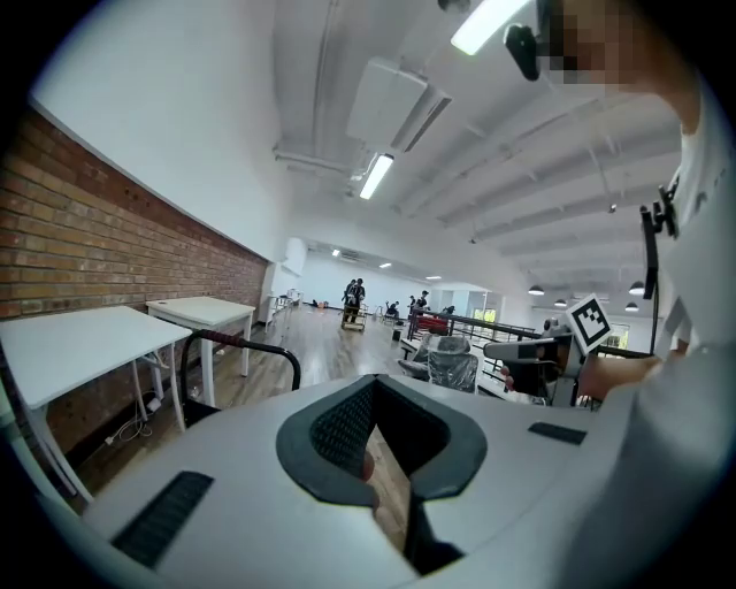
Prompt: Looking at this photo, is the point at x=304, y=346 or the point at x=374, y=177 farther from where the picture was taken?
Response: the point at x=304, y=346

Prompt: What's the distance to the point at x=431, y=320 from the camera position? Give it in m.
Response: approx. 4.38 m

Prompt: I'm trying to tell which is farther from the camera, the point at x=377, y=266 or the point at x=216, y=369.
Response: the point at x=377, y=266

Prompt: 1 m: is the point at x=505, y=190 farther than that from the camera?
Response: yes

Prompt: How far is the point at x=389, y=333 located from the point at x=374, y=177? Give it in m.
Response: approx. 4.36 m

Prompt: Can you tell how far the point at x=389, y=333 is from the camera? Give it in m.
Response: approx. 5.42 m

